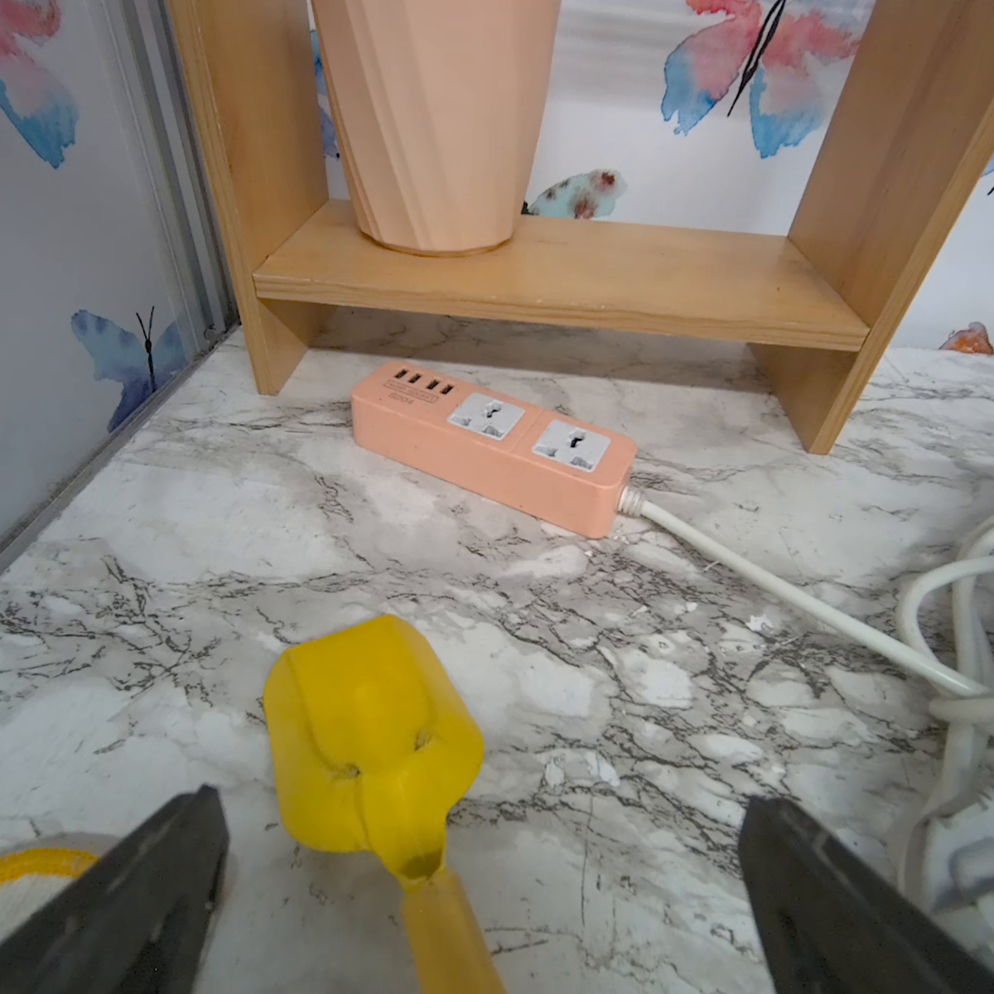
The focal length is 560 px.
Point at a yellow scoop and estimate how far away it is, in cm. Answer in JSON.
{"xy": [374, 733], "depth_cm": 18.0}
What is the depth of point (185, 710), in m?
0.209
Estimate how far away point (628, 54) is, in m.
0.385
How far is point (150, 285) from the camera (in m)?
0.423
